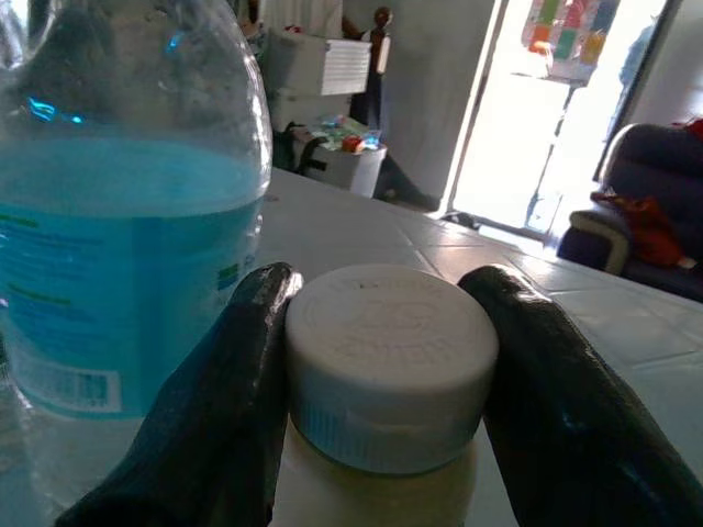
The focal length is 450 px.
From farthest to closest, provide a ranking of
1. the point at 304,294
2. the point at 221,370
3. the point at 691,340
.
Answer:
the point at 691,340 > the point at 304,294 > the point at 221,370

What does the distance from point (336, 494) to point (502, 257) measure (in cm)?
47.0

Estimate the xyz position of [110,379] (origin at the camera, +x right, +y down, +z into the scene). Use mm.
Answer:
(-54, 26, 100)

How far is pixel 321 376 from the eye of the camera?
0.068m

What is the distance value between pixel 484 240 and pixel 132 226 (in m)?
0.505

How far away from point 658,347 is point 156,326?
426 millimetres

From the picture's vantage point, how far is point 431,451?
70 mm

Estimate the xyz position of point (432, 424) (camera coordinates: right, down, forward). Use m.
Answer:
(0.012, 0.025, 0.067)

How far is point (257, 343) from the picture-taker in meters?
0.067

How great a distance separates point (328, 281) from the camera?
90 millimetres

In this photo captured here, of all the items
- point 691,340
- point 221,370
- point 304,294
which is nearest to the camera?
point 221,370

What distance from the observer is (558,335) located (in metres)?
0.067

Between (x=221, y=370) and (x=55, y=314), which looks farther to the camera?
(x=55, y=314)

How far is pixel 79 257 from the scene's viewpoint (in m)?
0.088

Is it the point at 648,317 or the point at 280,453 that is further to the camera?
the point at 648,317

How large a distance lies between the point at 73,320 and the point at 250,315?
0.048 meters

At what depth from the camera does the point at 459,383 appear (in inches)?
2.61

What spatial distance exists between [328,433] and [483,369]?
26 millimetres

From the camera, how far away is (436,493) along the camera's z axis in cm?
7.4

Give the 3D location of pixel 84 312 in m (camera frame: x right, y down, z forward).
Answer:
(-0.056, 0.011, 0.093)

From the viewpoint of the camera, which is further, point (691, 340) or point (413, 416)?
point (691, 340)

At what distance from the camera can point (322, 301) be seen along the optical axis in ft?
0.274
